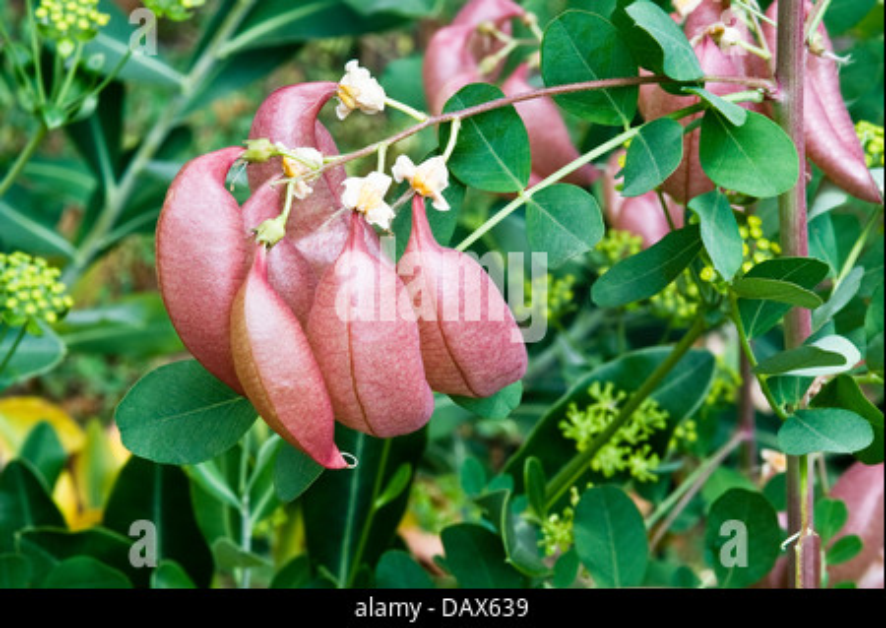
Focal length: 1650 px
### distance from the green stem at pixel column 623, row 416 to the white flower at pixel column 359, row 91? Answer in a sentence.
Taking depth into account, the green stem at pixel column 623, row 416 and the white flower at pixel column 359, row 91 are 0.141 meters apart.

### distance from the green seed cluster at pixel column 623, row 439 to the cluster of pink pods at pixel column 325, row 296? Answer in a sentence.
Taking depth into account, the green seed cluster at pixel column 623, row 439 and the cluster of pink pods at pixel column 325, row 296 are 0.176 meters apart.

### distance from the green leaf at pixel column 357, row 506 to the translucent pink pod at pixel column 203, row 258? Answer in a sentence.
Taking depth into account, the green leaf at pixel column 357, row 506 and the translucent pink pod at pixel column 203, row 258 are 0.188 meters apart.

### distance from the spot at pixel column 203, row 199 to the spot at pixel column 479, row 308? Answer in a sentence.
Taking depth into account, the spot at pixel column 203, row 199 and the spot at pixel column 479, row 308 are 0.065 meters apart.

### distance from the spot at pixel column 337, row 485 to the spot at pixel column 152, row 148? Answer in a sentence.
Taking depth into account, the spot at pixel column 337, row 485 and the spot at pixel column 152, row 148 are 0.199 meters apart.

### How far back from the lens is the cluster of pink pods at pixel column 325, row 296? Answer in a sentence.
The estimated depth of the cluster of pink pods at pixel column 325, row 296 from the camera is 0.354 meters.

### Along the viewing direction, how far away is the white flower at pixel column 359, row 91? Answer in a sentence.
From the viewpoint of this photo, the white flower at pixel column 359, row 91 is 0.371 meters away.

